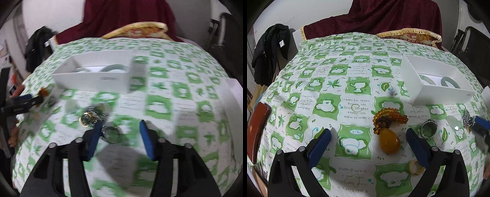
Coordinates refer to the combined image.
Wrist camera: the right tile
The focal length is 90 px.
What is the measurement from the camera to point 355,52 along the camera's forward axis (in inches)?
9.88

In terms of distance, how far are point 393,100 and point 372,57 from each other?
5.75 inches

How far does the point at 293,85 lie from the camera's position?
16.6 cm

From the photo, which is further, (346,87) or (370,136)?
(346,87)

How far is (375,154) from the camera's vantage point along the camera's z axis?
0.319 ft

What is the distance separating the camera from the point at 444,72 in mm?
178

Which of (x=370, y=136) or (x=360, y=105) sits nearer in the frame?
(x=370, y=136)

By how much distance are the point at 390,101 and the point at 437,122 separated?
89mm

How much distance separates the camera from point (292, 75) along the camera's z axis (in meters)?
0.20

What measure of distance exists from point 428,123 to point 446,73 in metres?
0.18

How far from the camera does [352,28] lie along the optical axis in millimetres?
304

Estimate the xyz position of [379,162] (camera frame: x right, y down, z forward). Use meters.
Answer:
(0.012, 0.068, 0.091)

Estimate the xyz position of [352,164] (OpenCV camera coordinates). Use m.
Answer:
(-0.018, 0.070, 0.088)

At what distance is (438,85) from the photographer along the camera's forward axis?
17.4cm

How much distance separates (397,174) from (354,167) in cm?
5.1

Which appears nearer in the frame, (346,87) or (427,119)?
(427,119)

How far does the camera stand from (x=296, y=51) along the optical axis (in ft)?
1.26

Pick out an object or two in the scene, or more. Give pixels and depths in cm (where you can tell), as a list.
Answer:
- glossy egg-shaped amber pendant (389, 141): 9.6 cm
- chunky silver ring (428, 128)
- green-and-white patterned tablecloth (322, 91): 15.4 cm
